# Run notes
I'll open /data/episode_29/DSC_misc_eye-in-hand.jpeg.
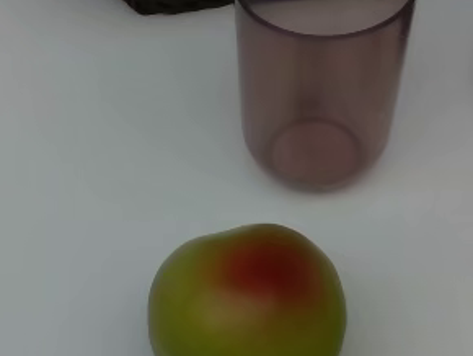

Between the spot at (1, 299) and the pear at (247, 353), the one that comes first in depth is the pear at (247, 353).
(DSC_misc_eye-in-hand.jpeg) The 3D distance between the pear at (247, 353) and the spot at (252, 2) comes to 13.8 cm.
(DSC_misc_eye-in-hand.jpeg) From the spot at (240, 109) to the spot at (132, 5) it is 10.8 cm.
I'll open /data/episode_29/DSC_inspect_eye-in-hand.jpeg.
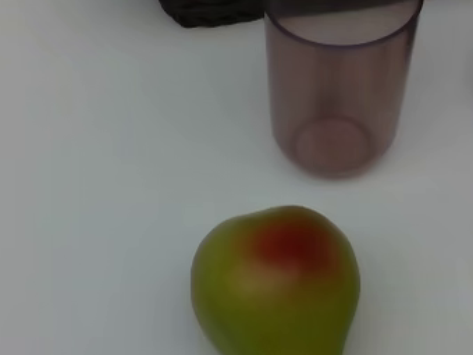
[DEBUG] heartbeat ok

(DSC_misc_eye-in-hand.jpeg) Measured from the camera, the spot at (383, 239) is 42.4 cm away.
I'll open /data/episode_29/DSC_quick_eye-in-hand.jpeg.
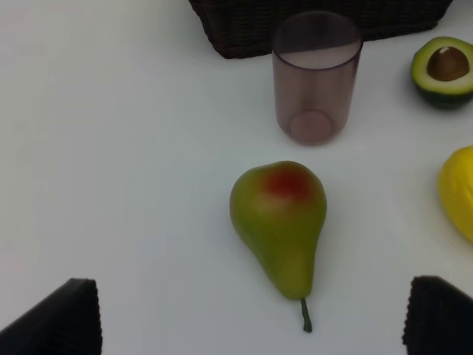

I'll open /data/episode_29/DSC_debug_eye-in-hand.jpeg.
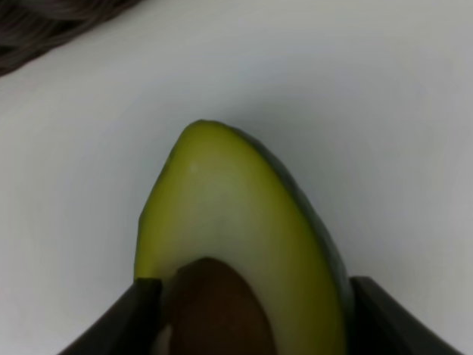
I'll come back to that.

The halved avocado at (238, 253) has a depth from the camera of 9.5 cm.
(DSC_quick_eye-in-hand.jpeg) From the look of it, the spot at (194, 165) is 43.0 cm from the camera.
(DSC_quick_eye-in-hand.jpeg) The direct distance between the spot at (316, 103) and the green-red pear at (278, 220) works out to 10.5 cm.
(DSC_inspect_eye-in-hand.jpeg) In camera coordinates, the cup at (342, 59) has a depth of 36.0 cm.
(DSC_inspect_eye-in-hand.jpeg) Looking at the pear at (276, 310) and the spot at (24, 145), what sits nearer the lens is the pear at (276, 310).
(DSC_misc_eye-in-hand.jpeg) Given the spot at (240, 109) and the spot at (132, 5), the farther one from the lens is the spot at (132, 5).
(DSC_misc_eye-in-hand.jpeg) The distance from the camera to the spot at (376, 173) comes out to 44.8 cm.
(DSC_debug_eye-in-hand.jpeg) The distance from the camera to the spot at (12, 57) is 14.5 cm.
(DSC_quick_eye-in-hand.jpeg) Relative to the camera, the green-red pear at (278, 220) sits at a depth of 33.3 cm.
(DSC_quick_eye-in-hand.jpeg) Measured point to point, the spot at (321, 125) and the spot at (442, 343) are 31.4 cm apart.
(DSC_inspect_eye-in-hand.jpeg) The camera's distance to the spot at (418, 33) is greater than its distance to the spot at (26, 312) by 11.6 cm.
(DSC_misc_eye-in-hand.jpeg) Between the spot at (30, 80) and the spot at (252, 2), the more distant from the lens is the spot at (30, 80).
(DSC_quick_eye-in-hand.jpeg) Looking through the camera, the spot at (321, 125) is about 40.7 cm away.
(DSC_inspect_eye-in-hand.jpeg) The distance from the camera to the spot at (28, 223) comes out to 42.4 cm.
